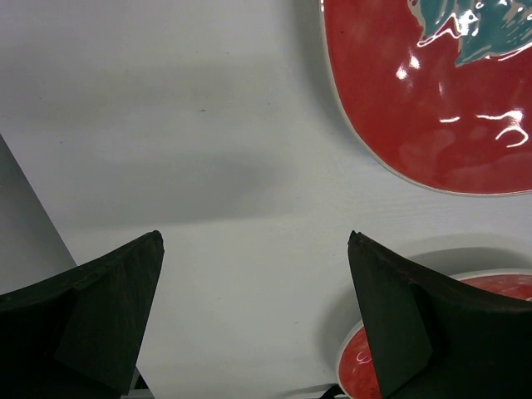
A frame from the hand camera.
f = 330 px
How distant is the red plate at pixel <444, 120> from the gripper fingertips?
12.2 cm.

